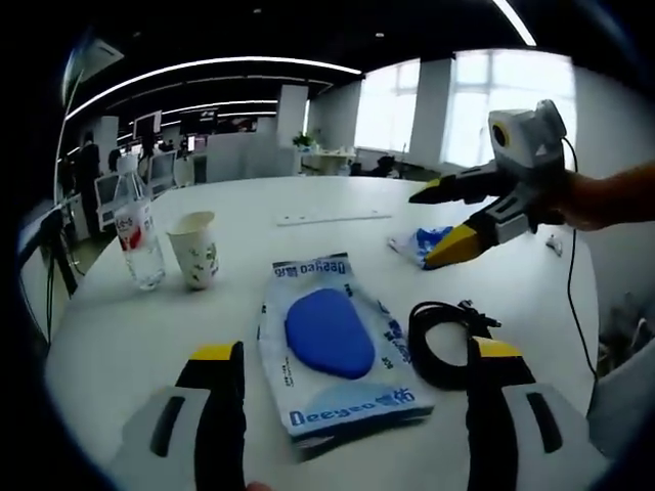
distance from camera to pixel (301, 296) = 230 mm.
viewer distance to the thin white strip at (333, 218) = 486 mm.
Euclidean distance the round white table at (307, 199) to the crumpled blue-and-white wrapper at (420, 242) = 373 mm.
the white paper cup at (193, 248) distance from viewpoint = 194 mm.
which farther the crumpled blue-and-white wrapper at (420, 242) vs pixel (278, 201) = Pixel (278, 201).
